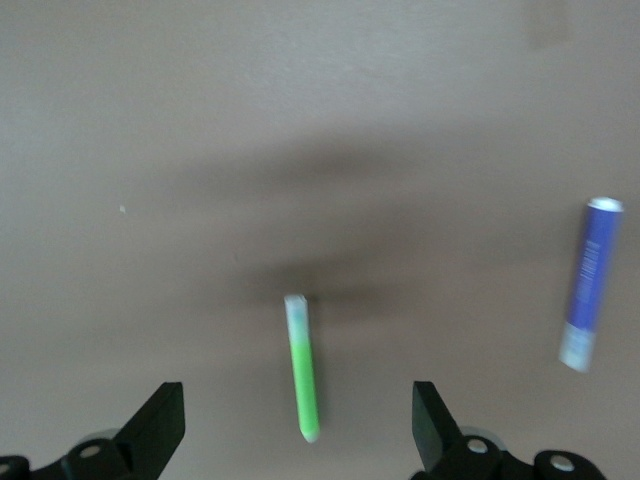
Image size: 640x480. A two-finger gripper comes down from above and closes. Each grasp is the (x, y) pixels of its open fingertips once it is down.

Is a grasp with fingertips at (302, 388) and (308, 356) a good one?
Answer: No

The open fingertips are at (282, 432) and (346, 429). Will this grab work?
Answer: No

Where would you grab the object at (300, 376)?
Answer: [[282, 374], [327, 373]]

